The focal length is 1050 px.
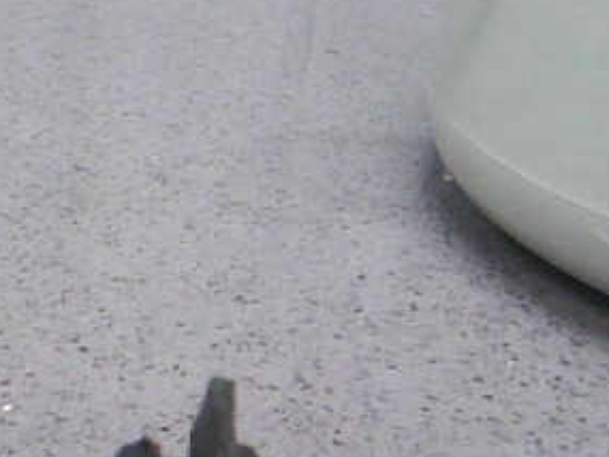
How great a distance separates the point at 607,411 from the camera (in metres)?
0.265

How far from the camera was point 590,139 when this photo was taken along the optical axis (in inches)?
10.98

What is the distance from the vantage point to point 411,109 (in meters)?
0.457

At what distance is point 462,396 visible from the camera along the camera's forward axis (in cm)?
26.2

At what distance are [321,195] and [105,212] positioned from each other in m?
0.077

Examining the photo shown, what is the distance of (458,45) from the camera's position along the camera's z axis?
0.331 meters

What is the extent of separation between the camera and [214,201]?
13.77 inches

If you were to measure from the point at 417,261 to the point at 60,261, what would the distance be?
0.357ft

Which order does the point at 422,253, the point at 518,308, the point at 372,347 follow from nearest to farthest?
the point at 372,347 → the point at 518,308 → the point at 422,253

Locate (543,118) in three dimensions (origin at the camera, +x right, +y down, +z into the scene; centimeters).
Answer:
(6.3, -2.9, 29.0)

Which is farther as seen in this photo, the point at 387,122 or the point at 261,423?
the point at 387,122

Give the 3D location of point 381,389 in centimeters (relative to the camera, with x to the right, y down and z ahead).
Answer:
(1.9, 4.0, 26.0)

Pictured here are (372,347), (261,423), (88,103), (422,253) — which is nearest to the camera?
(261,423)

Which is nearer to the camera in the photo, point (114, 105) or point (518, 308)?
point (518, 308)

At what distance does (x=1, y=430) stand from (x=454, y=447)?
4.04 inches

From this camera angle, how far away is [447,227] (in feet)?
1.156

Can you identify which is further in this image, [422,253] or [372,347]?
[422,253]

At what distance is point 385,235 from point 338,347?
0.242ft

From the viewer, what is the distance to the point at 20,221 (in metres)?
0.319

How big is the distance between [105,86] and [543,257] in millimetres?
212

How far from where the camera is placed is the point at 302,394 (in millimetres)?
253

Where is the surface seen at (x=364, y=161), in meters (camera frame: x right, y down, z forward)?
(0.022, -0.025, 0.397)

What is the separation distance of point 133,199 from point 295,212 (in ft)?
0.177
